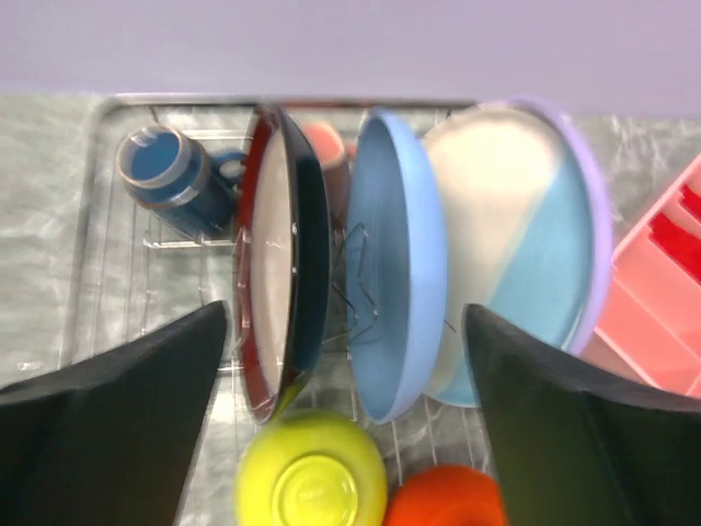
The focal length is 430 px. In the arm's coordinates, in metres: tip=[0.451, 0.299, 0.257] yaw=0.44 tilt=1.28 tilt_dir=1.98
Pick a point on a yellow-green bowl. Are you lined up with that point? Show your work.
Yellow-green bowl: at (312, 468)
Spot straight below the gripper: (325, 390)
Error right in the image: about -0.008 m
Error up in the image: about -0.056 m
Image right, in the arm's axes = (cos(yaw), sin(yaw)) = (cos(0.44), sin(0.44)) = (0.905, 0.426)
Image up, in the arm's axes = (-sin(yaw), cos(yaw)) = (-0.426, 0.905)
Move = error right * image right + error up * image up = -0.008 * (0.905, 0.426) + (-0.056) * (-0.426, 0.905) = (0.017, -0.054) m
Target = tip + move = (0.451, 0.299) + (0.017, -0.054) = (0.468, 0.245) m
Distance to move = sqrt(0.017^2 + (-0.054)^2) = 0.057 m
Lined up (within 0.02 m)? 0.057 >= 0.02, so no
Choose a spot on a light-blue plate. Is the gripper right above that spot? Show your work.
Light-blue plate: at (398, 240)
Spot straight below the gripper: (325, 390)
Error right in the image: about 0.042 m
Error up in the image: about 0.085 m
Image right, in the arm's axes = (cos(yaw), sin(yaw)) = (cos(0.44), sin(0.44)) = (0.905, 0.426)
Image up, in the arm's axes = (-sin(yaw), cos(yaw)) = (-0.426, 0.905)
Move = error right * image right + error up * image up = 0.042 * (0.905, 0.426) + 0.085 * (-0.426, 0.905) = (0.002, 0.095) m
Target = tip + move = (0.451, 0.299) + (0.002, 0.095) = (0.453, 0.394) m
Distance to move = sqrt(0.002^2 + 0.095^2) = 0.095 m
Lined up (within 0.02 m)? 0.095 >= 0.02, so no
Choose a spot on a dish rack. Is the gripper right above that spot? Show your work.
Dish rack: at (139, 276)
Spot straight below the gripper: (325, 390)
Error right in the image: about -0.169 m
Error up in the image: about 0.093 m
Image right, in the arm's axes = (cos(yaw), sin(yaw)) = (cos(0.44), sin(0.44)) = (0.905, 0.426)
Image up, in the arm's axes = (-sin(yaw), cos(yaw)) = (-0.426, 0.905)
Move = error right * image right + error up * image up = -0.169 * (0.905, 0.426) + 0.093 * (-0.426, 0.905) = (-0.193, 0.012) m
Target = tip + move = (0.451, 0.299) + (-0.193, 0.012) = (0.258, 0.311) m
Distance to move = sqrt((-0.193)^2 + 0.012^2) = 0.193 m
Lined up (within 0.02 m)? 0.193 >= 0.02, so no
